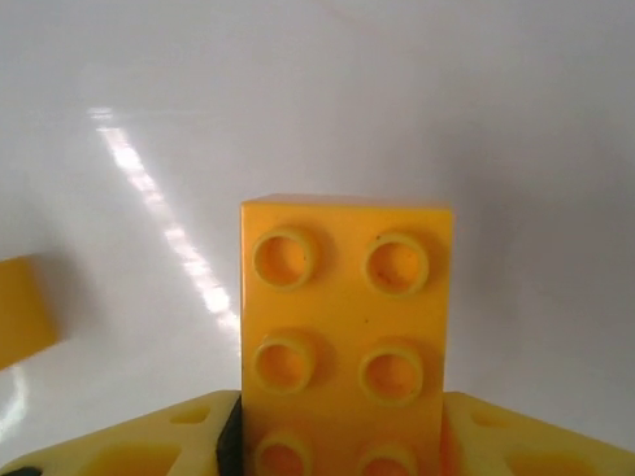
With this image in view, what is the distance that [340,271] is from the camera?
77 mm

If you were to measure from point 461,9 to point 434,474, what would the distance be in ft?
0.370

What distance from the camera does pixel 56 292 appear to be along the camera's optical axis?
0.567ft

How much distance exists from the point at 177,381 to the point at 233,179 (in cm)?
6.9

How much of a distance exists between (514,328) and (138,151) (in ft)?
0.406

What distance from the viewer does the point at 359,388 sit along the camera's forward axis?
0.079 meters

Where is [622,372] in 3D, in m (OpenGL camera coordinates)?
(0.084, -0.037, -0.137)

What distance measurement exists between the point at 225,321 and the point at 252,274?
0.087 meters

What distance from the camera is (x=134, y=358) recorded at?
170mm

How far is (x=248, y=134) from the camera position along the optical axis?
15.0 cm

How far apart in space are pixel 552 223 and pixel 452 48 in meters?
0.054

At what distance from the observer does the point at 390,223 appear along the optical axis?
76 mm

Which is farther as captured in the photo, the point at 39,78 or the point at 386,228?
the point at 39,78

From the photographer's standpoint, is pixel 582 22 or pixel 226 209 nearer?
pixel 582 22

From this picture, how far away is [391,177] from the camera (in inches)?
5.63

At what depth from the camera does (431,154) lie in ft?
0.459

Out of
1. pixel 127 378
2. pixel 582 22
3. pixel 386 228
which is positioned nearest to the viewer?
pixel 386 228

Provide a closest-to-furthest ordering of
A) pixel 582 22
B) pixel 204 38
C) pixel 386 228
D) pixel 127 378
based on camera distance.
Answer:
pixel 386 228
pixel 582 22
pixel 204 38
pixel 127 378

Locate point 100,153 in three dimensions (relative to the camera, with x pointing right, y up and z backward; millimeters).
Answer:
(-68, 27, -162)

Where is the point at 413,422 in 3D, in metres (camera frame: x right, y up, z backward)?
(0.015, -0.028, -0.078)

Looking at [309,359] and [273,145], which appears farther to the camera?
[273,145]

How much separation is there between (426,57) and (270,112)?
1.82 inches

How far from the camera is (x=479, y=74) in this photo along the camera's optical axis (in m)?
0.134
